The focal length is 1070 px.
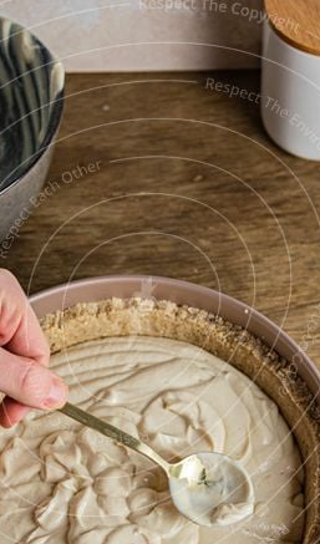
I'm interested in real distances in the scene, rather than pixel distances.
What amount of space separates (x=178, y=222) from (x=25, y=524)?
36cm

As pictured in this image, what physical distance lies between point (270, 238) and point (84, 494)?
0.34 metres

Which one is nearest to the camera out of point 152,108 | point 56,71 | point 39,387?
point 39,387

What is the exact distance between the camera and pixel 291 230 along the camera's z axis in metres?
1.06

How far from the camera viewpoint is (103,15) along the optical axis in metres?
1.15

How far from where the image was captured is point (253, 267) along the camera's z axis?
1032 millimetres

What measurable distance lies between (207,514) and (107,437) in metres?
0.11

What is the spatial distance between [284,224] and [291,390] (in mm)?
232

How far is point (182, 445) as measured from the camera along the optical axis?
871 mm

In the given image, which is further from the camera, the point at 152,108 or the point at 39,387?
the point at 152,108

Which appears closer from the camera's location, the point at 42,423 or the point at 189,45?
the point at 42,423

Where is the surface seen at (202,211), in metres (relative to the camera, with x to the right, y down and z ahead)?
(0.04, -0.06, 1.07)

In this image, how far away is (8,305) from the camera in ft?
2.69

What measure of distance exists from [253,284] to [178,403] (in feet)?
0.58

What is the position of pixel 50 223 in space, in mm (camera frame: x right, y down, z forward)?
(-109, -48, 1067)

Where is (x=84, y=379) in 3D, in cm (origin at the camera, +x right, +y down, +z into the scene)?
(-7, 9, 92)

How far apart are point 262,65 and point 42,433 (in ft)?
1.53

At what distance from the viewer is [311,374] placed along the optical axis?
2.84 ft

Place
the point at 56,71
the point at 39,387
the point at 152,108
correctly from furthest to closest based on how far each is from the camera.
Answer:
1. the point at 152,108
2. the point at 56,71
3. the point at 39,387

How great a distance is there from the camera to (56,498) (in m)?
0.84

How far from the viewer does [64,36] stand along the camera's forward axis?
1.18 meters

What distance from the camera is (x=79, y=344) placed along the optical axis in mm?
948
